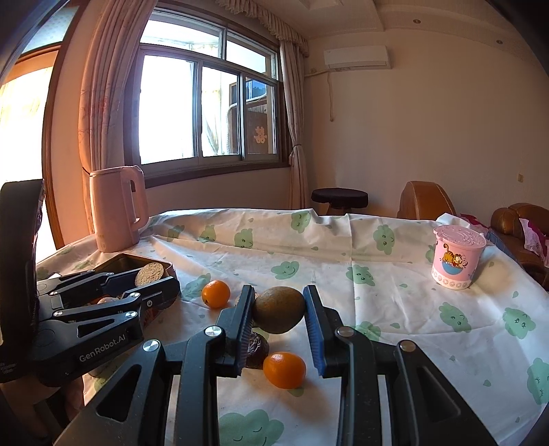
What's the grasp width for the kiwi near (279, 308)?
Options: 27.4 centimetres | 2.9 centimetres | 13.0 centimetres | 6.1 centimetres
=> 2.9 centimetres
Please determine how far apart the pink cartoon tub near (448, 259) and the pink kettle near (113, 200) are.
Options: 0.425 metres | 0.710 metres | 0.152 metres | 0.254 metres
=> 0.710 metres
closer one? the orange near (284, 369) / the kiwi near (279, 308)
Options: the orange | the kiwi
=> the kiwi
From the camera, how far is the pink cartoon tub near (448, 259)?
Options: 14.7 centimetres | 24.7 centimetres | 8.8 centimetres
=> 24.7 centimetres
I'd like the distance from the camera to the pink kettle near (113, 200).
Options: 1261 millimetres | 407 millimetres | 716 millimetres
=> 407 millimetres
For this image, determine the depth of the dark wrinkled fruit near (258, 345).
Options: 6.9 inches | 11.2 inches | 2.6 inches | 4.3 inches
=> 6.9 inches
